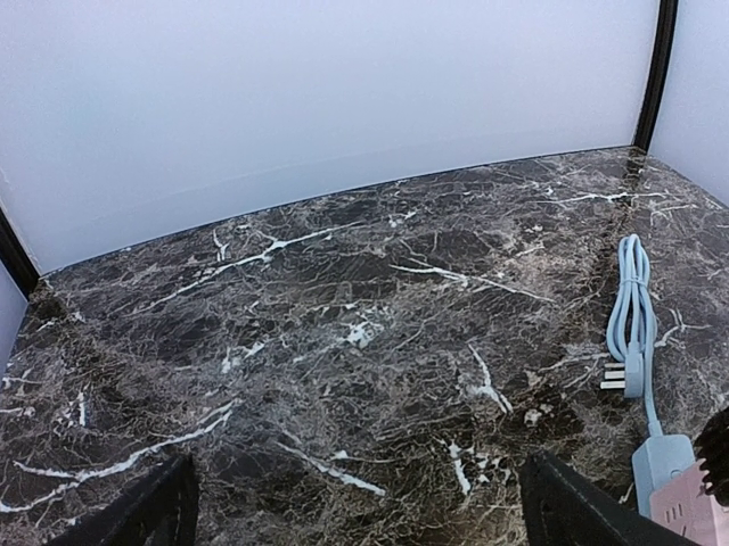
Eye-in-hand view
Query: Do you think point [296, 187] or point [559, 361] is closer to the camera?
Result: point [559, 361]
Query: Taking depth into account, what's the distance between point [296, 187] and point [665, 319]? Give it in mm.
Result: 483
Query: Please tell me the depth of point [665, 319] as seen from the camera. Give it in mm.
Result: 313
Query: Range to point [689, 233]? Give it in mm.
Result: 418
